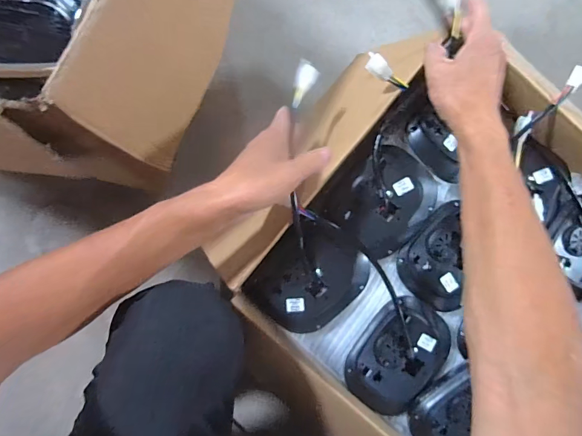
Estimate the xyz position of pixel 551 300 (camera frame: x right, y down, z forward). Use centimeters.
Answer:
(19.8, 6.3, 27.6)

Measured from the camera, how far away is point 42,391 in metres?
0.794

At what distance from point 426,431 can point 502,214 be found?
10.87 inches

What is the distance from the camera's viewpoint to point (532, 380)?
0.267 m

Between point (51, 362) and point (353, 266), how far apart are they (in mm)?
759

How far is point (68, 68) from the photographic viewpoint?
0.293 metres

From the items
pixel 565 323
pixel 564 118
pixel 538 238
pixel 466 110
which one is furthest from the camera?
pixel 564 118

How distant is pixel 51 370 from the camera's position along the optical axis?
2.647 ft

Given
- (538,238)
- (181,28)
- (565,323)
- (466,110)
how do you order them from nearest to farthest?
1. (565,323)
2. (538,238)
3. (466,110)
4. (181,28)

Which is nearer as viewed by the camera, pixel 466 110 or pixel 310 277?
pixel 466 110

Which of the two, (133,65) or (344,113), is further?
(344,113)

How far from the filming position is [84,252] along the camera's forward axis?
0.312 metres

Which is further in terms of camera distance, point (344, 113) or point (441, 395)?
point (344, 113)

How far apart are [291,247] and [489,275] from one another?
0.212 meters

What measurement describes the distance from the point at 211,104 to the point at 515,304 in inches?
27.71

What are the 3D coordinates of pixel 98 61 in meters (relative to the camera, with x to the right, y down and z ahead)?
(-0.167, -0.136, 0.316)

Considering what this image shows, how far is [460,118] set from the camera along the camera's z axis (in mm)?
363

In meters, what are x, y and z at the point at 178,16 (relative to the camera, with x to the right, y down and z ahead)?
(-0.122, -0.218, 0.393)

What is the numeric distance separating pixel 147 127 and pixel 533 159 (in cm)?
50.0

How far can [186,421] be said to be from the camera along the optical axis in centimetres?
32.8

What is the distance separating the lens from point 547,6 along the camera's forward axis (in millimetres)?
922

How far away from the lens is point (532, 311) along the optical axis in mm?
280

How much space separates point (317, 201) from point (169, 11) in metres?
0.267
